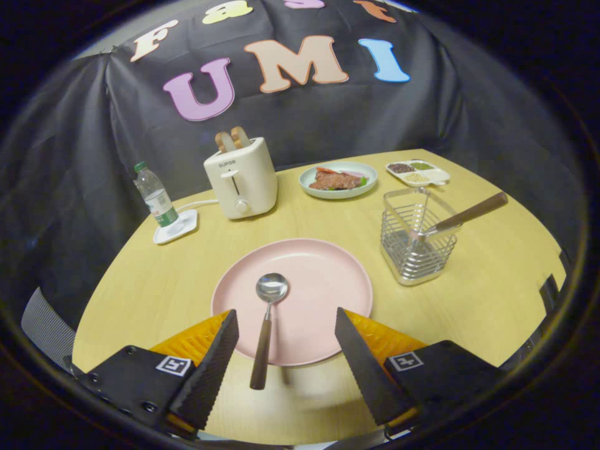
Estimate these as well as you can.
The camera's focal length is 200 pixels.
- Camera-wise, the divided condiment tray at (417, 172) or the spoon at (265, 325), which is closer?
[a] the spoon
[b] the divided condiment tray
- [a] the spoon
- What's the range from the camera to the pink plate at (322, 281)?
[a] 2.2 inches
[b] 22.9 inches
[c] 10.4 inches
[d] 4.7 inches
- [c] 10.4 inches
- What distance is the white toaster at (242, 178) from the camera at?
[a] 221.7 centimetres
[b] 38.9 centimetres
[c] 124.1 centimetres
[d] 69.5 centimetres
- [b] 38.9 centimetres
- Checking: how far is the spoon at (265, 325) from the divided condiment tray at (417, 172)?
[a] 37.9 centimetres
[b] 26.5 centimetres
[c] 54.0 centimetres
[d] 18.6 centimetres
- [c] 54.0 centimetres
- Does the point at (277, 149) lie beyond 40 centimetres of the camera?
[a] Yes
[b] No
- [a] Yes
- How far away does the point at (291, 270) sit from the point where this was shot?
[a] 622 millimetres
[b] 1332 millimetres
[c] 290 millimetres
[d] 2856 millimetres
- [c] 290 millimetres
